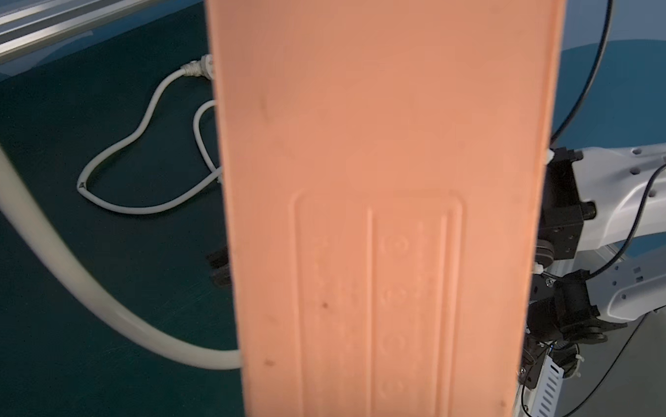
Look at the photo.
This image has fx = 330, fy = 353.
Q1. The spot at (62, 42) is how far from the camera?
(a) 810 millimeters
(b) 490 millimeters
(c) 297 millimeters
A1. b

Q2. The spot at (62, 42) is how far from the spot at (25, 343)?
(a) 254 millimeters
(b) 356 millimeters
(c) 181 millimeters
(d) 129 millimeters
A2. b

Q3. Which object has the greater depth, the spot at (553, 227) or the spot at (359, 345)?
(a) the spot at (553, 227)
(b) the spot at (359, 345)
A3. a

